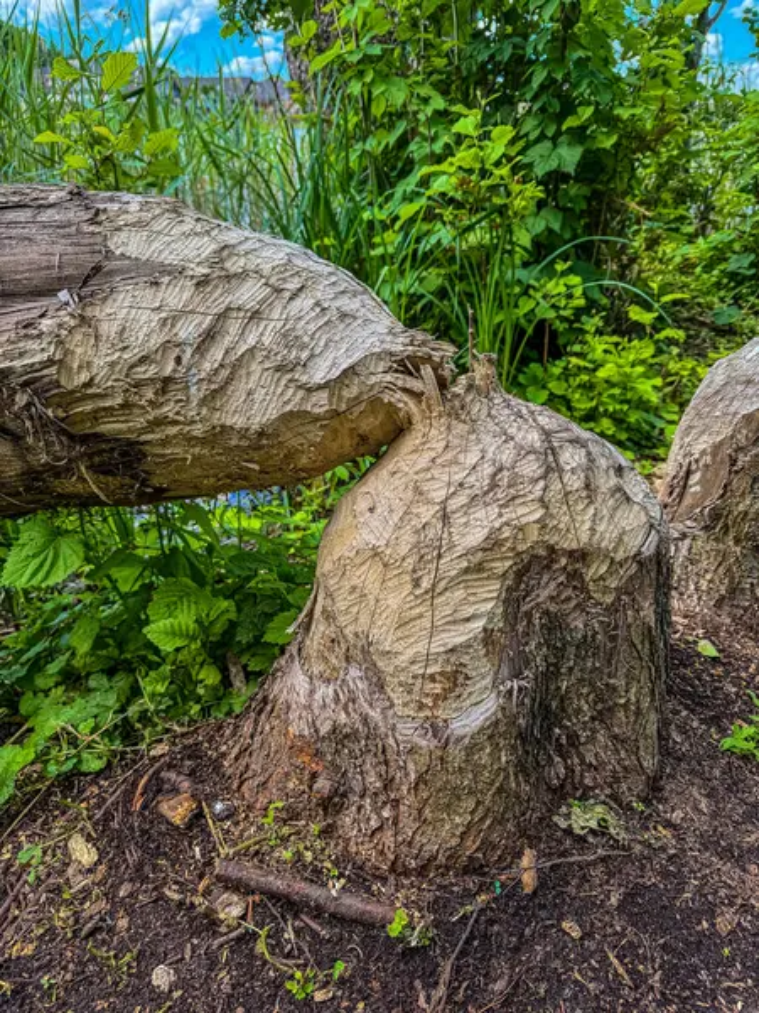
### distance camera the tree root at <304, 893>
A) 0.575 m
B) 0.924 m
B

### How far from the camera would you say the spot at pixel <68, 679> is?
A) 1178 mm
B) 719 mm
A

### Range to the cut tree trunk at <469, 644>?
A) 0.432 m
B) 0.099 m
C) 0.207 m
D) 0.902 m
D

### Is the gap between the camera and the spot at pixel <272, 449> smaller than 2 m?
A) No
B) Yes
B

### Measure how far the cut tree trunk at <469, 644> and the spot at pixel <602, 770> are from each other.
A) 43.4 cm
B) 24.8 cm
B

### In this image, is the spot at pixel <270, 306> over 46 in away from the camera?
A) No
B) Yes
A

